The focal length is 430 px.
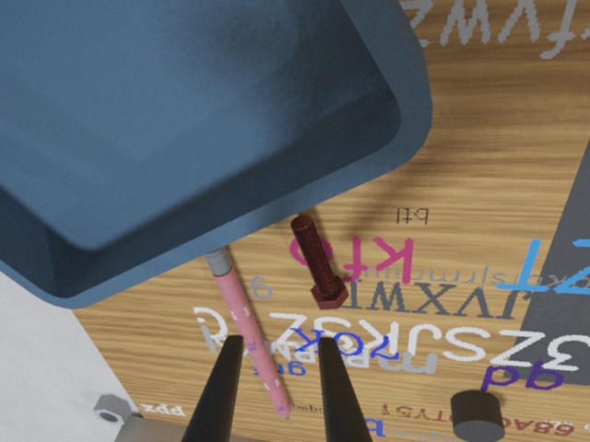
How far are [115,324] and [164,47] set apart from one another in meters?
0.153

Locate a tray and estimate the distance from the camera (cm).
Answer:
(188, 127), 13.3 cm

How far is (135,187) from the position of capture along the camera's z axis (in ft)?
0.500

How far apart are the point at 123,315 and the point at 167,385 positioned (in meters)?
0.065

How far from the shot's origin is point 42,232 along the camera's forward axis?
0.565 feet

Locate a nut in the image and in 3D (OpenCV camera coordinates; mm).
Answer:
[112, 407], at (-116, 119, 275)

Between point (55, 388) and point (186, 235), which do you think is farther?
point (55, 388)

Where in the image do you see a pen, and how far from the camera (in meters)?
(247, 327), 0.187 meters

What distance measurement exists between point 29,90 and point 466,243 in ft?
0.488

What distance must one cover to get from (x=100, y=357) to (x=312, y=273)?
0.164 metres

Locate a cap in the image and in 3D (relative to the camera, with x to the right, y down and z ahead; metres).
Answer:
[477,416], at (0.081, 0.087, 0.192)

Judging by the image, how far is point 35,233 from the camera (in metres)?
0.170

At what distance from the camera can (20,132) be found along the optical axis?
145mm

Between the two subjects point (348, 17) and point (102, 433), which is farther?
point (102, 433)

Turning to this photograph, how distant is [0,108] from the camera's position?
0.460ft

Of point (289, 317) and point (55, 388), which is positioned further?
point (55, 388)

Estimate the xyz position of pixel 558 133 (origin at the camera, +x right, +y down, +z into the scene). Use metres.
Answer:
(0.071, -0.024, 0.117)

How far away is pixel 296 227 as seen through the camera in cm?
14.3

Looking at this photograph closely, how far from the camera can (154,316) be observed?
0.208 m

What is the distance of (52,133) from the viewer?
14.3cm

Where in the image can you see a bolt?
(318, 265)

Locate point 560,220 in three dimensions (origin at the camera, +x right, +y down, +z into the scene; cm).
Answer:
(8.3, 0.0, 13.5)
